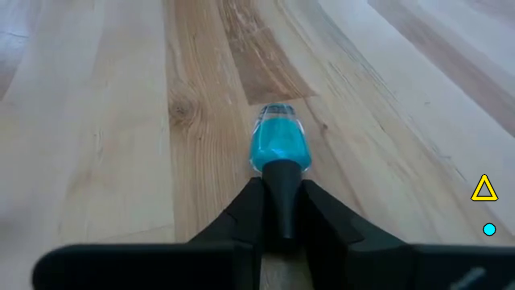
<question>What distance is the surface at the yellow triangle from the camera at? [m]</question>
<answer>0.107 meters</answer>
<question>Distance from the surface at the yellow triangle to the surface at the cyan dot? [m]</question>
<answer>0.019 meters</answer>
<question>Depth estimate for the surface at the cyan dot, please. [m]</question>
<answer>0.098 meters</answer>
